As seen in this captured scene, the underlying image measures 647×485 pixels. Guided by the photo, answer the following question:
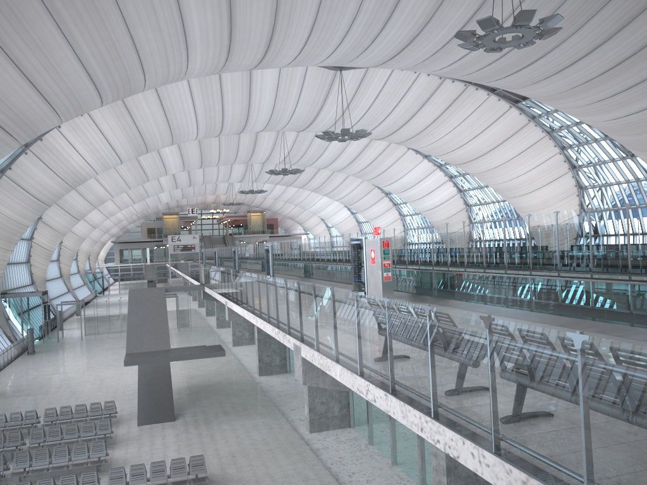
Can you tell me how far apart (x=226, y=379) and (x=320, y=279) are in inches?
326

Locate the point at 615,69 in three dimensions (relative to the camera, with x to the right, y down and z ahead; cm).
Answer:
(1611, -958, 3096)

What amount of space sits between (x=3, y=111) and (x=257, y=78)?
19901 mm

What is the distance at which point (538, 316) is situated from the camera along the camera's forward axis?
1076 centimetres

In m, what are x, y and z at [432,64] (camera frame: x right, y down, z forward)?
(6.33, -10.33, 32.54)

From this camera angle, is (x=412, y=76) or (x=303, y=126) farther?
(x=303, y=126)

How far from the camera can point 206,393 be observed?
26.3 metres

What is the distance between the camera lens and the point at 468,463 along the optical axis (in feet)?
15.4

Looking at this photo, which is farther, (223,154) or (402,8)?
(223,154)

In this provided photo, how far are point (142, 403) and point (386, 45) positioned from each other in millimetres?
20948

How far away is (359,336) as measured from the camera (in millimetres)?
7001

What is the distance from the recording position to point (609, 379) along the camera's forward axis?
317cm

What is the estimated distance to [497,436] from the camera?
13.9 ft

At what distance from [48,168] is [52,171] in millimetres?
460

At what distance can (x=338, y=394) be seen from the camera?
67.6ft

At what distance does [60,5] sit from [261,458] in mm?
17079

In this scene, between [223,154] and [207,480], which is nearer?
[207,480]

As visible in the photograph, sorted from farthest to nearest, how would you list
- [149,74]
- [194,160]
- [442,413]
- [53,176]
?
[194,160]
[53,176]
[149,74]
[442,413]

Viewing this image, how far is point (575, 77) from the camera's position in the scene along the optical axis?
32296mm

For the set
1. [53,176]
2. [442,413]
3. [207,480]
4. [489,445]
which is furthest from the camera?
[53,176]

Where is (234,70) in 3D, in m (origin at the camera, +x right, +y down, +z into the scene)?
(-4.78, -9.21, 29.97)

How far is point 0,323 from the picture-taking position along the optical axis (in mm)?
40335

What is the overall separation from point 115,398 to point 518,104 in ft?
118
